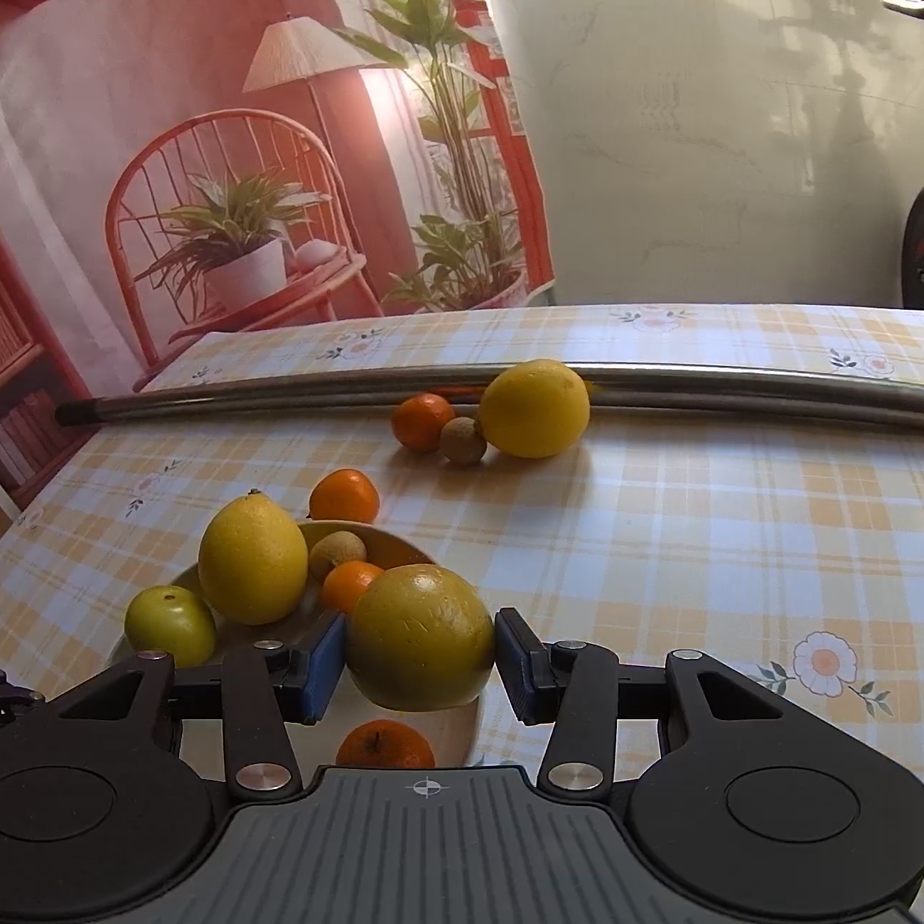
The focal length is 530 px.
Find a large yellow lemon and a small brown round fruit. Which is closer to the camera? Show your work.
Large yellow lemon: at (534, 412), depth ≈ 27.6 cm
Small brown round fruit: at (463, 441), depth ≈ 30.7 cm
Comparison: 27.6 < 30.7
Closer to the camera: large yellow lemon
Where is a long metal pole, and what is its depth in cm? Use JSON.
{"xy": [841, 399], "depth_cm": 23.8}
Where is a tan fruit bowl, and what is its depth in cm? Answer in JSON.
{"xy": [450, 729], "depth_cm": 18.7}
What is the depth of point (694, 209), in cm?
106.4
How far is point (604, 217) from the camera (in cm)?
116.6
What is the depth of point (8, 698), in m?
0.168
